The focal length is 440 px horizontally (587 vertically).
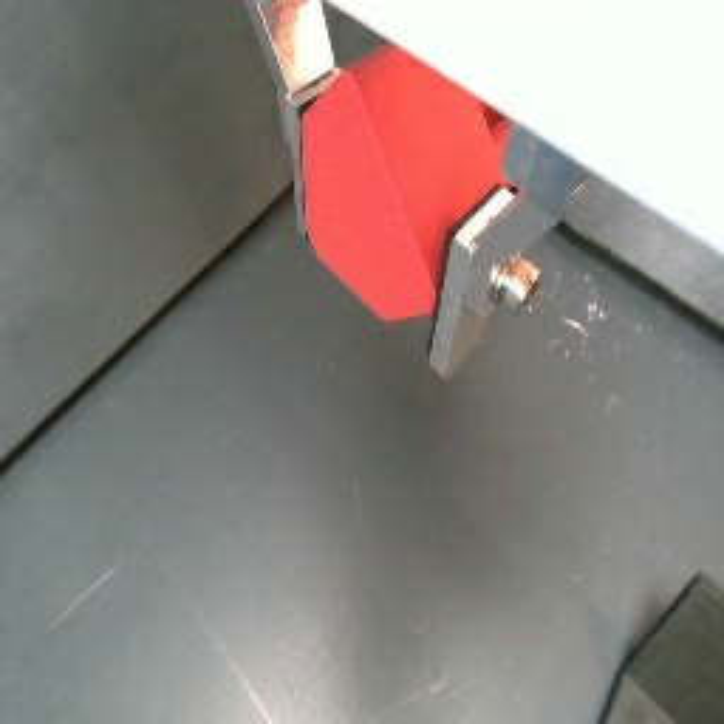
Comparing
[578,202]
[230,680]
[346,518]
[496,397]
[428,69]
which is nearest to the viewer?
[428,69]

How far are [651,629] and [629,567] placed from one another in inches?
1.06

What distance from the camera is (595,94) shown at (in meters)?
0.063

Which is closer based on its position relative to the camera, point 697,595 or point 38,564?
point 697,595

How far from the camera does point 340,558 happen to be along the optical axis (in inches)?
7.73

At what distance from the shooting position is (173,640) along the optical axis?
0.184 m

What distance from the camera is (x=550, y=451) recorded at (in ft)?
0.705

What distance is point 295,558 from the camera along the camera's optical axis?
7.74 inches

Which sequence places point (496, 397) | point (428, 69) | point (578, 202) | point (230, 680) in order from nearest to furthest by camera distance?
point (428, 69), point (230, 680), point (496, 397), point (578, 202)

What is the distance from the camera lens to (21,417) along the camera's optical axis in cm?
21.3

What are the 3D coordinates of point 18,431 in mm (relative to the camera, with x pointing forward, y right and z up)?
(213, -163, -24)

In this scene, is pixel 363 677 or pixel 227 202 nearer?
pixel 363 677

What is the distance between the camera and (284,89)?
0.141 metres

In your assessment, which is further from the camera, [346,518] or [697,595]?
[346,518]

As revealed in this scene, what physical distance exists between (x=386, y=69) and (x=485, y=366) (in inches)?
5.60

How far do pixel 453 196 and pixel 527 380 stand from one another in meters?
0.123

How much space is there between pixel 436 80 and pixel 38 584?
0.223 meters

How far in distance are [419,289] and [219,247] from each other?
16.5 cm

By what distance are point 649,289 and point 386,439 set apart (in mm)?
168

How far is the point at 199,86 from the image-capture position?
246 mm

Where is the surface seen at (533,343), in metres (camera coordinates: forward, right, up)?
(0.240, 0.097, 0.009)

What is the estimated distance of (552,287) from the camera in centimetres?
25.5

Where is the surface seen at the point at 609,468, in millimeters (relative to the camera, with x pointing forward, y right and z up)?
(211, 123, -37)
